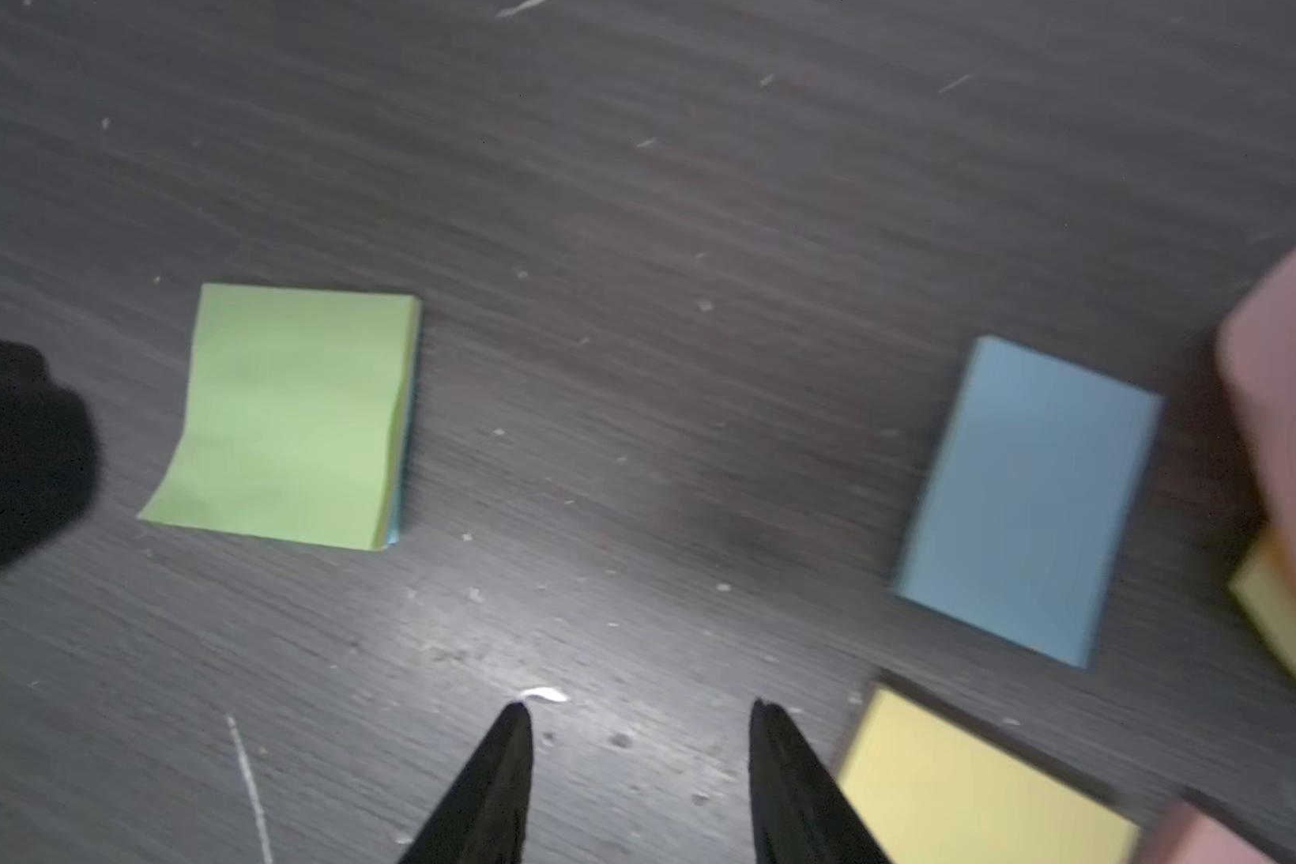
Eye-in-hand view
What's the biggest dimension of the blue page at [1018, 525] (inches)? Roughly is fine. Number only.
3
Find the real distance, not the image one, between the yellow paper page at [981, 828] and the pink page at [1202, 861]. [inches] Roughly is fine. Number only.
2
